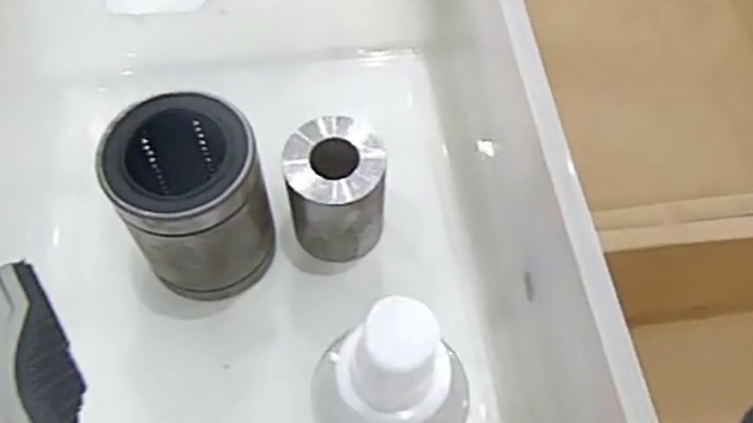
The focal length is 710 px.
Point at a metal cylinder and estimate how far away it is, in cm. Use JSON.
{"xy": [177, 163], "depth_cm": 26.5}
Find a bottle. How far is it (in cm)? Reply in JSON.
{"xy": [389, 386], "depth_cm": 14.7}
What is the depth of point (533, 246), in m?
0.23
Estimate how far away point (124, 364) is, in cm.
27.0
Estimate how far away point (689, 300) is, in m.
0.28
